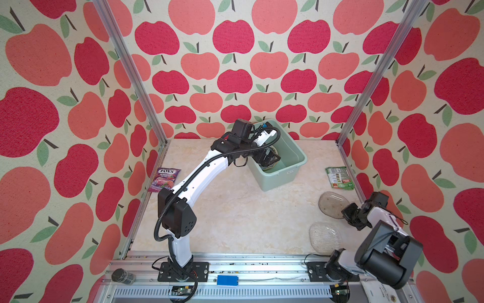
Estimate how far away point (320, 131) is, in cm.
122.1
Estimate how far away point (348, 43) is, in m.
0.837
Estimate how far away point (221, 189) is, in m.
1.014
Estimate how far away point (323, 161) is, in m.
1.132
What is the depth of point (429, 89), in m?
0.674
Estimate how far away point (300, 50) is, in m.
0.864
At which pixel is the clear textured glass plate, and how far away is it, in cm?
(315, 233), 85.4 cm
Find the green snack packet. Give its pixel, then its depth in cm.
(345, 181), 102.1 cm
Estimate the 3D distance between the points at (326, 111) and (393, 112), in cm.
33.1
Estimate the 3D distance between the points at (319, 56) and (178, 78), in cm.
70.6
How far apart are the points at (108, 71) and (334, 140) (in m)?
1.306
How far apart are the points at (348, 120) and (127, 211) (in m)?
1.308
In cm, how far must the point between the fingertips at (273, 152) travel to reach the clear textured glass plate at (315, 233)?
43.4
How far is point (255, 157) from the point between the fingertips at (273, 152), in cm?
10.3
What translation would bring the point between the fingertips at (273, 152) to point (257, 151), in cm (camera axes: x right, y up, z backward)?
-7.3, 0.2, 8.1
